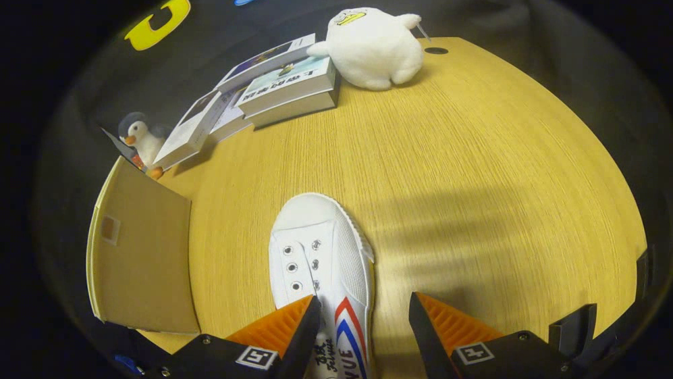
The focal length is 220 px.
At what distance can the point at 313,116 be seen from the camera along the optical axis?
1.137ft

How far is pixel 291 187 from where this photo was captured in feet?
0.93

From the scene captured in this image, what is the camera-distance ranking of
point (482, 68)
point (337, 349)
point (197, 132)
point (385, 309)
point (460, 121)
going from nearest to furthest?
point (337, 349), point (385, 309), point (460, 121), point (482, 68), point (197, 132)

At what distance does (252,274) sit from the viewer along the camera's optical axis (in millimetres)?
237

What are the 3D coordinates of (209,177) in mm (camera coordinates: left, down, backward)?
(245, -33, -378)

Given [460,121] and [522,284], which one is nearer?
[522,284]

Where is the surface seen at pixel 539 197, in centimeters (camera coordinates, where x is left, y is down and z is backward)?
(-21.3, 0.2, -16.2)

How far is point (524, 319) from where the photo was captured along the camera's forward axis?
0.11 meters

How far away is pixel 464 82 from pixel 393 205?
0.28 meters

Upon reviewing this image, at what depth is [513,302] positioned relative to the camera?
0.13 m

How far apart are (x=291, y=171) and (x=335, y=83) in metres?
0.21

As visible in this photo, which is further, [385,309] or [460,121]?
[460,121]

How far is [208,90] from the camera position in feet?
2.22

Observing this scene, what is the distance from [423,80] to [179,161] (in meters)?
0.51

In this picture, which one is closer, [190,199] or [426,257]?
[426,257]

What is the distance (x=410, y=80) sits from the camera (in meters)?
0.33

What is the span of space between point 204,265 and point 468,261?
34.5cm

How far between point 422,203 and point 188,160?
52.7 cm

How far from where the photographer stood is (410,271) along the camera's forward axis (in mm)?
180

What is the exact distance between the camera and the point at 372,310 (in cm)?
17.2

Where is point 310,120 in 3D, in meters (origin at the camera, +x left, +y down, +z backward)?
(0.043, -0.128, -0.343)

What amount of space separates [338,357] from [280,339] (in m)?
0.07

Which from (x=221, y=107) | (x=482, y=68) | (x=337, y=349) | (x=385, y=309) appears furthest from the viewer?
(x=221, y=107)
